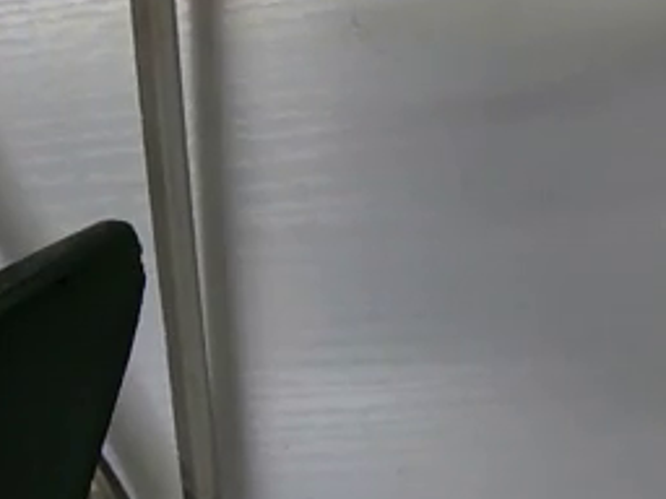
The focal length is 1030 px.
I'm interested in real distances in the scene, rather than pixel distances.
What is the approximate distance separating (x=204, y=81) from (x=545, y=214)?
80 mm

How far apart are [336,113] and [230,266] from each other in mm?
44

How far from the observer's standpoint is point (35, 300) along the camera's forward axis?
0.124 metres

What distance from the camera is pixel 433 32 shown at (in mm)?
215

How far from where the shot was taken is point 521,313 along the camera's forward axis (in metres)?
0.230

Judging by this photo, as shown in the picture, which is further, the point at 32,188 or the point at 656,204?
the point at 32,188

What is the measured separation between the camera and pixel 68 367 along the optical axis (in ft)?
0.440

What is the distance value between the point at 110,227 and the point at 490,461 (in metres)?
0.125

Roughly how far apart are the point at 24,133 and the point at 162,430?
0.076 metres

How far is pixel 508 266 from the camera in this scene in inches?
8.95

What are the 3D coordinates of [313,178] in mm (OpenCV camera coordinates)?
(-4, -16, 229)

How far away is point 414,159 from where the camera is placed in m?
0.224

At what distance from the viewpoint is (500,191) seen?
0.222 meters

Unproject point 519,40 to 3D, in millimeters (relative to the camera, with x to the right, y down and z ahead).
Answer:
(40, -45, 212)

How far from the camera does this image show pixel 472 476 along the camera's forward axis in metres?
0.244

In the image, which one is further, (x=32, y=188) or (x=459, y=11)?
(x=32, y=188)

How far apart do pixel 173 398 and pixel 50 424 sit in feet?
0.403

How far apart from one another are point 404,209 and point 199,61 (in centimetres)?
5.6

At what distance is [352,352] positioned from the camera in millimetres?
240

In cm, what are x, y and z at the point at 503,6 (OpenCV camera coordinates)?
(3.6, -5.1, 21.0)
